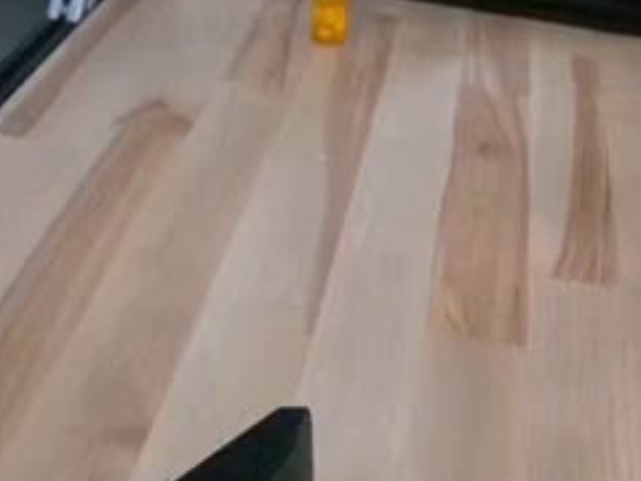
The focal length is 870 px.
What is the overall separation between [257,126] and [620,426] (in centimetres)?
24.7

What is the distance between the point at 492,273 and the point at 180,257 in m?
0.136

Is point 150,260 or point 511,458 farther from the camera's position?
point 150,260

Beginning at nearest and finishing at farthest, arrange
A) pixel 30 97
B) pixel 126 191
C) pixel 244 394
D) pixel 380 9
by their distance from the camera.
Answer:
pixel 244 394 < pixel 126 191 < pixel 30 97 < pixel 380 9

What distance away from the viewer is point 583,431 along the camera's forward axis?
0.313 metres

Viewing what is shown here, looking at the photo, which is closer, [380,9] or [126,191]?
[126,191]

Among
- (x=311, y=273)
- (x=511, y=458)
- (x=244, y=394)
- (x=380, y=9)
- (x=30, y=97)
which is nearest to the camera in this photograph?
(x=511, y=458)

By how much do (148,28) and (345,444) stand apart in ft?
1.094

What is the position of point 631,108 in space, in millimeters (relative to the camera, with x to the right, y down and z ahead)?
(186, -79, 510)

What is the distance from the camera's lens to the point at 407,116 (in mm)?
486

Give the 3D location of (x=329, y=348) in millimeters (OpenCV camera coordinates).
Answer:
(4, 43, 343)

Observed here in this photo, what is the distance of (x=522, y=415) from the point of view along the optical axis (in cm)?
31.8

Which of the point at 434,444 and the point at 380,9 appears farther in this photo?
the point at 380,9

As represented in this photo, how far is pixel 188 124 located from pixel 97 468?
8.63 inches

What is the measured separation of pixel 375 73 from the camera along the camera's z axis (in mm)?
523

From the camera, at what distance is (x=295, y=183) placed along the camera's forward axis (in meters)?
0.431

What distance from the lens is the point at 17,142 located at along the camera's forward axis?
1.457 feet

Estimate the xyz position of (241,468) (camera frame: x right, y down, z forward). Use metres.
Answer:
(-0.008, 0.023, 0.087)

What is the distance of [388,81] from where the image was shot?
1.699ft

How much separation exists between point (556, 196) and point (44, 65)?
0.944 feet

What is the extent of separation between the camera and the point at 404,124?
480mm

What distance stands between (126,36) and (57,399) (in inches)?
11.23

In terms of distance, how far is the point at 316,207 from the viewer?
0.416 meters
